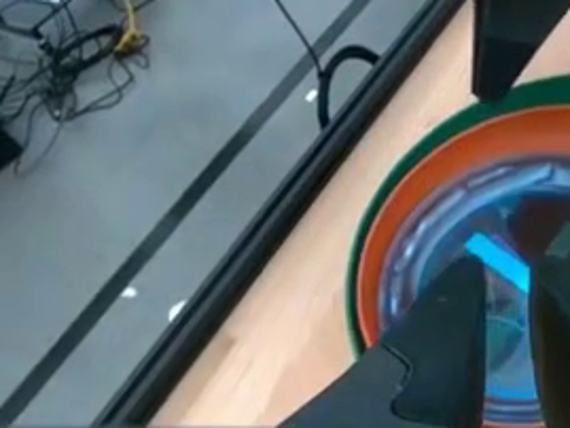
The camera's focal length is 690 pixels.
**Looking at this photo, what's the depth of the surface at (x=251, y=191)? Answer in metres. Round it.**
around 1.91 metres

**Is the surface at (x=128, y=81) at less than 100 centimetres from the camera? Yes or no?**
no

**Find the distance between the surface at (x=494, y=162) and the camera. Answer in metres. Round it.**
around 0.39 metres

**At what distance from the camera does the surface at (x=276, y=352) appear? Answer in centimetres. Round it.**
around 44 centimetres

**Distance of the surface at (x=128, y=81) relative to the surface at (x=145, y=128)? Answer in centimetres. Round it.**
around 32 centimetres

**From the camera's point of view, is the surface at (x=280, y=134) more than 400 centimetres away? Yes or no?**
no

